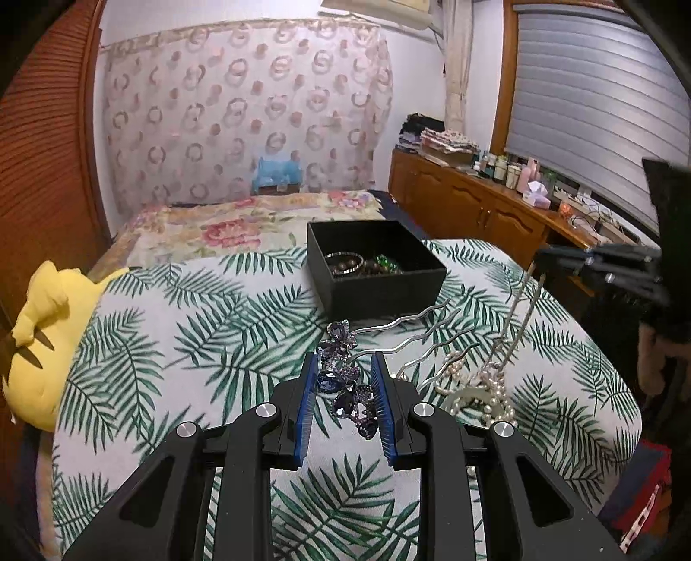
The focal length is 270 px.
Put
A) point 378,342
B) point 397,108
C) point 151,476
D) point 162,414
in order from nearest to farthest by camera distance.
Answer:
point 151,476 → point 162,414 → point 378,342 → point 397,108

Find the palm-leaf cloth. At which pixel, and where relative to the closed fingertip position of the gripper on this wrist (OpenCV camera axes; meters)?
(182, 345), offset (-0.160, 0.016, 0.092)

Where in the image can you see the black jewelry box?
(380,268)

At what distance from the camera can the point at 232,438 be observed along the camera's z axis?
0.211ft

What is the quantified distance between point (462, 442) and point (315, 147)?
7.099 feet

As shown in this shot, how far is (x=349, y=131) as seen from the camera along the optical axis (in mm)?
1829

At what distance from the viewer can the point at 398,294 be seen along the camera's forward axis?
26.9 cm

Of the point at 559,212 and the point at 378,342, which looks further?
the point at 559,212

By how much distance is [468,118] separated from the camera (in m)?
1.62

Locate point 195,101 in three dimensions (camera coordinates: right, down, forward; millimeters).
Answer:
(-1067, -1372, 1296)

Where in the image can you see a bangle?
(343,266)

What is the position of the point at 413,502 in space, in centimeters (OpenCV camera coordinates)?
(4.8, 14.6, 13.9)

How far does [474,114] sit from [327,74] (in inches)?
46.38

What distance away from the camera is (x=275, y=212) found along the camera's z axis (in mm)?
1215

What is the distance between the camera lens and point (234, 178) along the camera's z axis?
1.78 meters

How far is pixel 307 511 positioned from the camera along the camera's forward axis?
131 millimetres

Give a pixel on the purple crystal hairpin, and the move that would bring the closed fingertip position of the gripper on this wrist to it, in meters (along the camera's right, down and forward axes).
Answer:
(346, 380), offset (0.001, 0.008, -0.005)

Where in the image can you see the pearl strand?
(488,389)

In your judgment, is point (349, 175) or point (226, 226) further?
point (349, 175)

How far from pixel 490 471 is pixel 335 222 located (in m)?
0.32

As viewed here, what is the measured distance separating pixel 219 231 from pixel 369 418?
3.663 ft

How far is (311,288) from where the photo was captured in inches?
12.30
